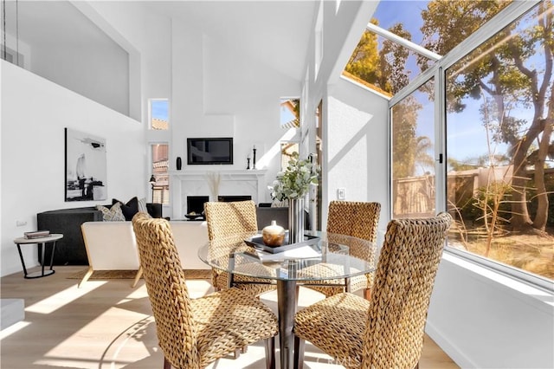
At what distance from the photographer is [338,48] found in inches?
96.9

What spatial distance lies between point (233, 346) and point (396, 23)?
282 cm

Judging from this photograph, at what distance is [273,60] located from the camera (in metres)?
6.84

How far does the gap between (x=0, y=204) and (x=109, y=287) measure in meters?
1.90

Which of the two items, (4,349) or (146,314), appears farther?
(146,314)

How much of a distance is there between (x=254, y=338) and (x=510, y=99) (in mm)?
1744

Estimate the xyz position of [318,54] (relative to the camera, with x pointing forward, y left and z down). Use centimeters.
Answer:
(432, -60, -192)

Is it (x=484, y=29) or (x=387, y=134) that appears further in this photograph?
(x=387, y=134)

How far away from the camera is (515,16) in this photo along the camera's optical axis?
1.46 m

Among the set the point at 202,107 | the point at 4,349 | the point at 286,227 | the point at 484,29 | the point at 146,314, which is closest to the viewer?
the point at 484,29

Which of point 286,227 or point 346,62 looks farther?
point 286,227

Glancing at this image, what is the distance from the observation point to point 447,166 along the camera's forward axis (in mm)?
2139

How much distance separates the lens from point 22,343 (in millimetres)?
2098

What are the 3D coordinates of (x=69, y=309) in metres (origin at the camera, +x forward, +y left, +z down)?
(2.65, 1.87, 1.13)

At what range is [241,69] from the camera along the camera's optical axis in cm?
755

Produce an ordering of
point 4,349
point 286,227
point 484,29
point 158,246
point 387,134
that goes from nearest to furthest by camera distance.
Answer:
point 158,246
point 484,29
point 4,349
point 387,134
point 286,227

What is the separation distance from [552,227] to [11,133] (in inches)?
214

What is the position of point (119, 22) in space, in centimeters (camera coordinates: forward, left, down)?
(618, 332, -339)

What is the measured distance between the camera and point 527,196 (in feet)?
4.62

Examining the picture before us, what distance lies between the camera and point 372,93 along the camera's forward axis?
124 inches

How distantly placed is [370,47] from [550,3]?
6.18 ft

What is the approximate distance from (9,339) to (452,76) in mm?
3717

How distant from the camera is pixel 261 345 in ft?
6.81
